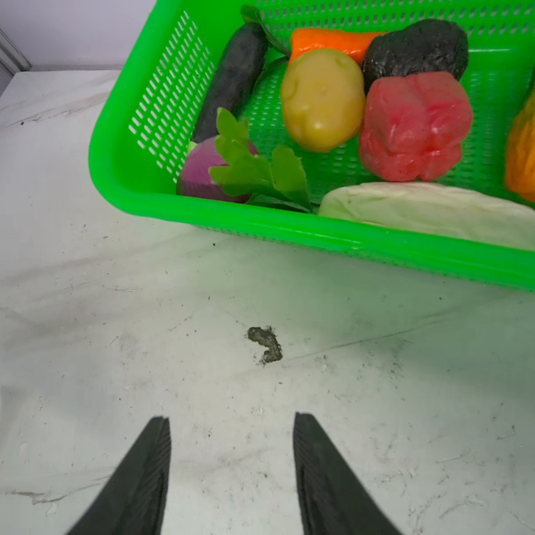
- From the camera's perspective, does the green basket at x=314, y=232 sit right or left of the hand?
- right
- If the gripper moves 9 centimeters forward, will its fingertips undershoot the green basket at x=314, y=232?
- nope
